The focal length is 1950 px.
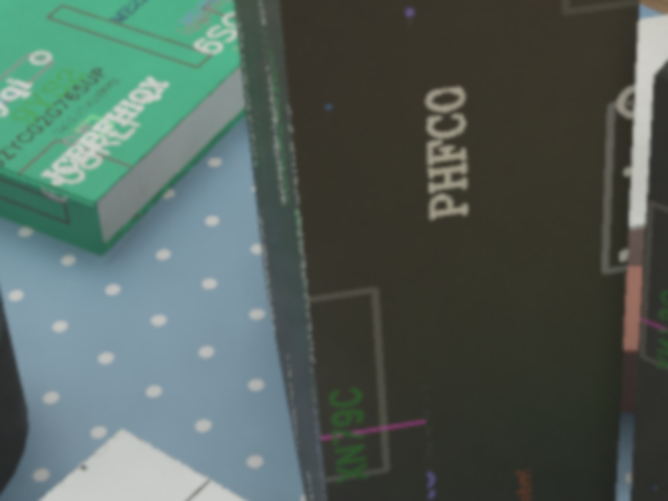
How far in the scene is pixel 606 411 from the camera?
0.394 metres

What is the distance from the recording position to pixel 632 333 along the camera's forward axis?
51.0cm

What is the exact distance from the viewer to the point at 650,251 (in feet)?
1.169

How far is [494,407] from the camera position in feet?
1.273

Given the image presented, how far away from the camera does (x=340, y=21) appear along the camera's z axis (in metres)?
0.321

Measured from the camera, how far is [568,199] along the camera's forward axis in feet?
1.163

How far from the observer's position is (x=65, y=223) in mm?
581

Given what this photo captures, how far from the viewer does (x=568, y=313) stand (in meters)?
0.374
